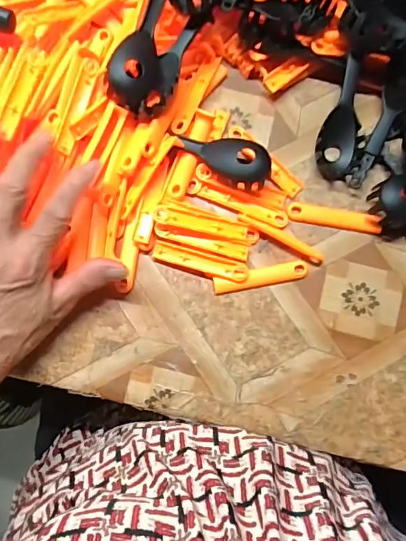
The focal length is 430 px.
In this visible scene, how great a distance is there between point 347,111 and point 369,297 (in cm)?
15.0

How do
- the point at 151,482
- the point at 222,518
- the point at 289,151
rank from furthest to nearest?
1. the point at 289,151
2. the point at 151,482
3. the point at 222,518

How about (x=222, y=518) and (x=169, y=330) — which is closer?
(x=222, y=518)

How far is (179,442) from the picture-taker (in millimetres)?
303

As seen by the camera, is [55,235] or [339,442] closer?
[55,235]

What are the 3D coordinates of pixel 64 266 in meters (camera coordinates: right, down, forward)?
(-0.108, -0.003, 0.330)

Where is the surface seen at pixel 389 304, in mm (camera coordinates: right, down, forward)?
(150, 28, 348)

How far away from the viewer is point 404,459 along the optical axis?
1.092ft

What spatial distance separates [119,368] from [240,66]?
269 millimetres

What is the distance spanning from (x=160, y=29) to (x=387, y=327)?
0.300m

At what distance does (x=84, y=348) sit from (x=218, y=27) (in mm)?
278

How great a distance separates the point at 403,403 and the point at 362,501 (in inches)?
3.60

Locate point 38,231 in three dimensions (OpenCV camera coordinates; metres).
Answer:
(-0.112, -0.026, 0.288)

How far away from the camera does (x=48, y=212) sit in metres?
0.288

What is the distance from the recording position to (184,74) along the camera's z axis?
35.9cm

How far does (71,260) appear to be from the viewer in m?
0.329

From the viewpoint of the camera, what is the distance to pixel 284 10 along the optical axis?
14.04 inches

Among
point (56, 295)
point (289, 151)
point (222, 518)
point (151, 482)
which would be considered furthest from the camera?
point (289, 151)

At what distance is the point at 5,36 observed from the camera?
0.330 m

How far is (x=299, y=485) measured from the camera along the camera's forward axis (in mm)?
283

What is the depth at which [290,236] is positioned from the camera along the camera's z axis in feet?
1.139

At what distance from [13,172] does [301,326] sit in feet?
0.789
